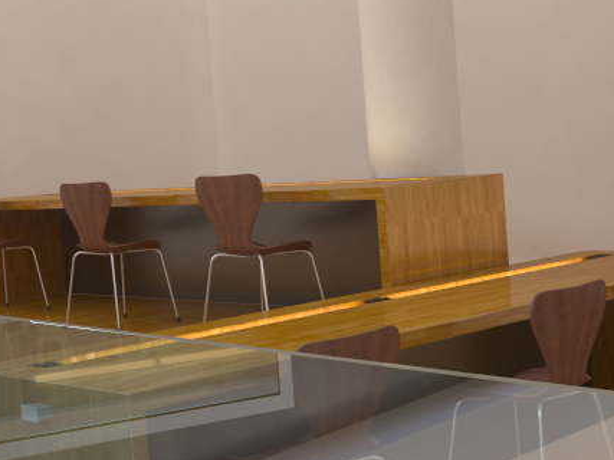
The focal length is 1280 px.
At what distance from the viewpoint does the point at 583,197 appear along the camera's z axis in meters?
7.25

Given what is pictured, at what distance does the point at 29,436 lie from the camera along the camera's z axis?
3.22 m

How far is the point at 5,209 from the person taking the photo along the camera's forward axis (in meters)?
6.71

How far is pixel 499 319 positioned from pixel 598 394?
2156mm

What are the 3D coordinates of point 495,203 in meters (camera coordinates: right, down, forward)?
(0.77, -0.11, 5.41)

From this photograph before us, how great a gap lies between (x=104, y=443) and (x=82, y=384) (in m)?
0.15

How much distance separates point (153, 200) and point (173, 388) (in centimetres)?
318

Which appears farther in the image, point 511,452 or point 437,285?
point 437,285

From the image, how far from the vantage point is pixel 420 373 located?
219cm

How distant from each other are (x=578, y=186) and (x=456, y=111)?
1.57 metres

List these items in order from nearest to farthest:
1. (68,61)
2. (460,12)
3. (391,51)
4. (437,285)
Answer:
(437,285) → (391,51) → (460,12) → (68,61)

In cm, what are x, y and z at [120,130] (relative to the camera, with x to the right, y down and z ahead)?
(-127, -68, 858)

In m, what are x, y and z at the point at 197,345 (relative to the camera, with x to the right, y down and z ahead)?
(-0.23, 0.24, 2.65)

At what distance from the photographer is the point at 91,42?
8403 mm

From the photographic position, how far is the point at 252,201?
16.7ft

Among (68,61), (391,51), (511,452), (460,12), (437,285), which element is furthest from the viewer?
(68,61)

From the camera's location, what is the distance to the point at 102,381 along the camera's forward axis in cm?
294

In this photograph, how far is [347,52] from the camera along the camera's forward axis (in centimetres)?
830

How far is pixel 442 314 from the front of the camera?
13.4 feet

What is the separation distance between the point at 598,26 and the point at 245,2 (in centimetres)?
273

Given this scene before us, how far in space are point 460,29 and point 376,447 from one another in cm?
568
